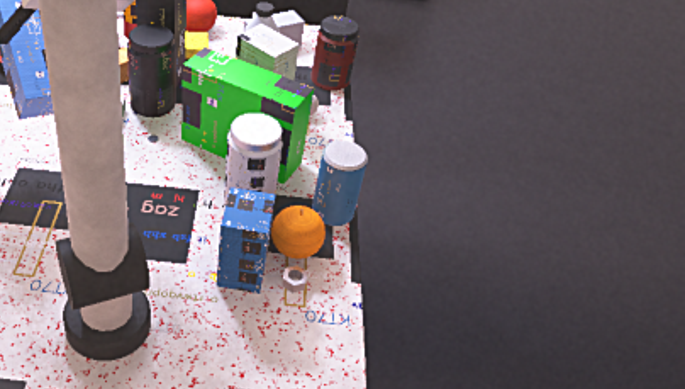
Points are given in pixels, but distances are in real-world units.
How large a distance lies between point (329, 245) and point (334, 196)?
7.6 cm

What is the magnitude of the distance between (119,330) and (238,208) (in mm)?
218

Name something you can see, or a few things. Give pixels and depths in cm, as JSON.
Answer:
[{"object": "jar", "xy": [334, 53], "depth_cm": 130.8}, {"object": "box", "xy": [238, 94], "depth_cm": 108.2}]

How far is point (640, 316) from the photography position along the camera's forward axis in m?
1.920

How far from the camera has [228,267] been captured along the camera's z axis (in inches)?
37.47

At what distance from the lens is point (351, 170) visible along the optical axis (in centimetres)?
102.7

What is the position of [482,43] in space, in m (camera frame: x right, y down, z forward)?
(0.518, -0.572, 2.813)

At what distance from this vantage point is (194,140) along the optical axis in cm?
118.3

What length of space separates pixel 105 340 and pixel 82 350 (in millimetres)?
36

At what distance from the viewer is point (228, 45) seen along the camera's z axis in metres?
1.434

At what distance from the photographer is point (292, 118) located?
1.066 meters

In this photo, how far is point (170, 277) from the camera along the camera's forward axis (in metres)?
0.977

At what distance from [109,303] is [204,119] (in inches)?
16.29

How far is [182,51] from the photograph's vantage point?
1.293 meters

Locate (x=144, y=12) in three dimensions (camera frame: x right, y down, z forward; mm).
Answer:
(-337, -311, 1182)
